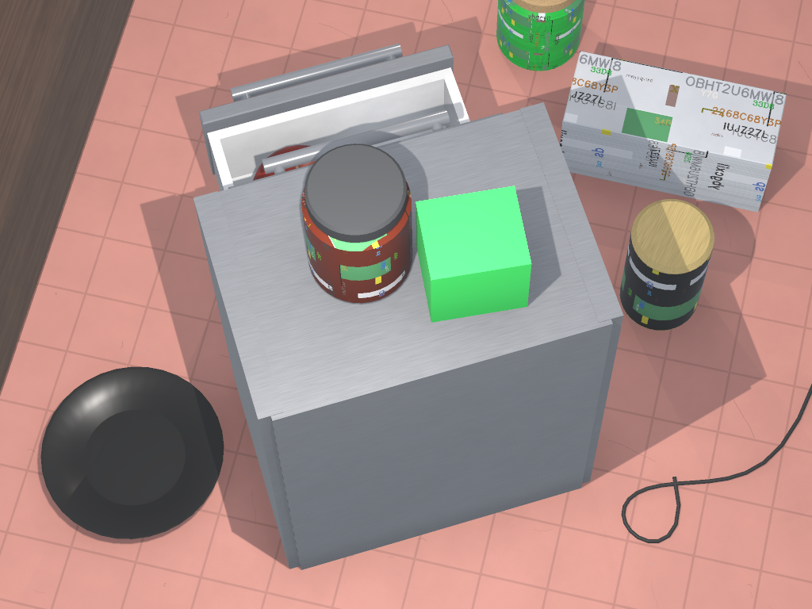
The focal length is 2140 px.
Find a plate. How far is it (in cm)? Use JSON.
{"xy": [132, 453], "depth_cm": 175.3}
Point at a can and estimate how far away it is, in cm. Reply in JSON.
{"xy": [666, 264], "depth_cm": 168.6}
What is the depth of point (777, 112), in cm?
177.9
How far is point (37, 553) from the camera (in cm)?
172.3
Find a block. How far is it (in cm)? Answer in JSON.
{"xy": [473, 254], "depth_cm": 137.8}
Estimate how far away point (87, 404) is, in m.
1.762
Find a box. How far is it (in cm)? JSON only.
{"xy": [671, 131], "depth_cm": 177.2}
